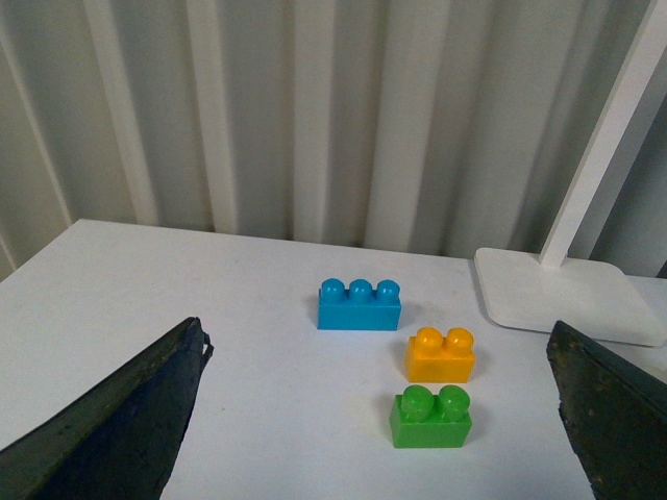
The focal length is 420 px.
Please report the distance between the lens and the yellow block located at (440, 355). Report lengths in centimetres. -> 42.5cm
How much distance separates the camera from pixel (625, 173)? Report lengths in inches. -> 23.2in
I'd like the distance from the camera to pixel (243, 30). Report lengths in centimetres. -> 56.3cm
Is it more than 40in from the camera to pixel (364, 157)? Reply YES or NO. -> NO
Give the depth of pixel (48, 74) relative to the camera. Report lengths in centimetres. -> 62.8cm
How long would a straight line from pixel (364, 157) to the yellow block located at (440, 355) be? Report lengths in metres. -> 0.370m
